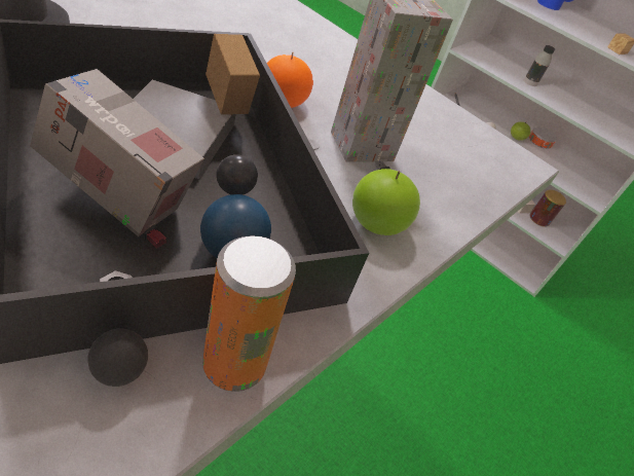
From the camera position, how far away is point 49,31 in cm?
60.5

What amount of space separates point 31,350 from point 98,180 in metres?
0.160

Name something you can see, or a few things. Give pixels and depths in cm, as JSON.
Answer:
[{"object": "ball", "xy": [233, 221], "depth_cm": 46.5}, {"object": "box", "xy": [388, 73], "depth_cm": 58.8}]

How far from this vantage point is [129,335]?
392 millimetres

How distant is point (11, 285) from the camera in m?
0.441

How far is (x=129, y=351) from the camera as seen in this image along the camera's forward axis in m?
0.384

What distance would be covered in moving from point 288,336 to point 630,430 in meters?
1.495

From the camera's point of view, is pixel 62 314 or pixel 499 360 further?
pixel 499 360

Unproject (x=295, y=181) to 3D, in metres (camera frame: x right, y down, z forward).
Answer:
(-0.025, -0.064, 0.588)

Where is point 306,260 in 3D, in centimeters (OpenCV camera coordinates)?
(-0.9, 1.9, 43.7)

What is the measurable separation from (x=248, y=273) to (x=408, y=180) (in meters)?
0.281

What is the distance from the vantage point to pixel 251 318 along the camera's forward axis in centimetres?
34.8

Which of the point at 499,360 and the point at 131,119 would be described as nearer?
the point at 131,119

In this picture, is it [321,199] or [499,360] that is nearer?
[321,199]

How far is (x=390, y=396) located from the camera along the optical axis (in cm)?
142.7

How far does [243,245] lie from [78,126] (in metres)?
0.214

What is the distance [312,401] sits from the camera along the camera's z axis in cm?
136.4

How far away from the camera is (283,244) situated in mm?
544
